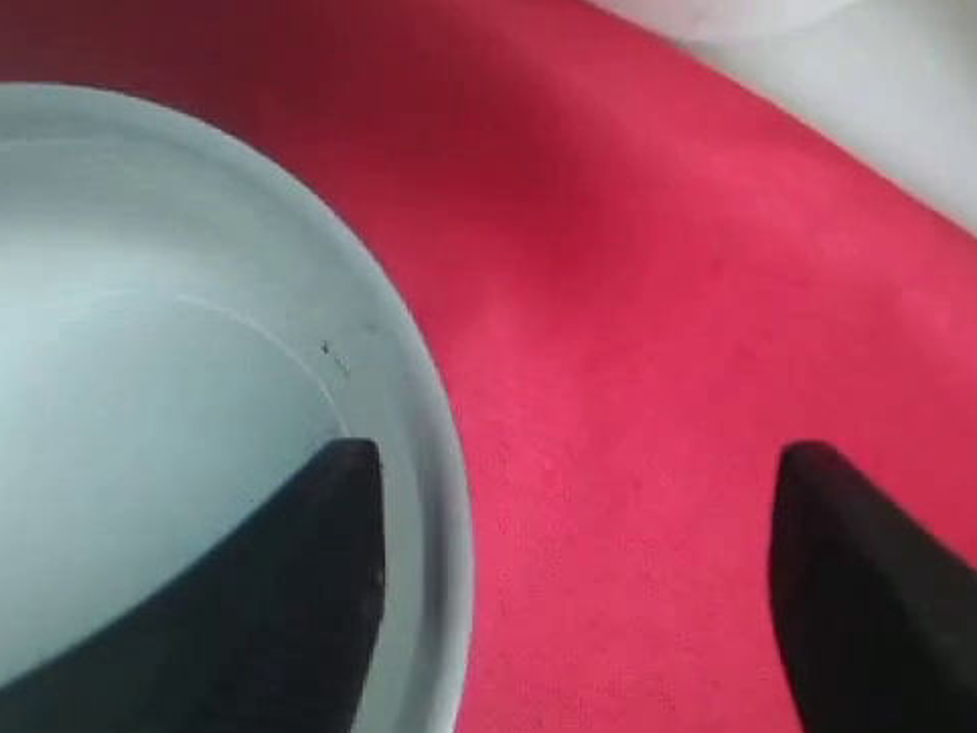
forward distance from the jaw tips along the tool axis to the red cloth seen at (700,296) (centimeters): 5.5
the cream bowl seen at (112,397) side relative to gripper (left/right): left
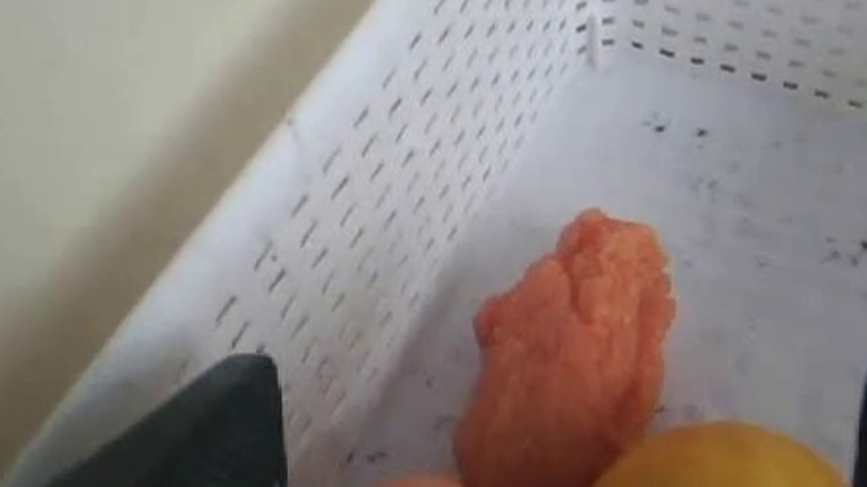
forward distance from the jaw tips along the tool axis to the white basket seen at (436,176) (centimeters): 8.7
the white basket seen at (436,176) side relative to gripper (left/right): left
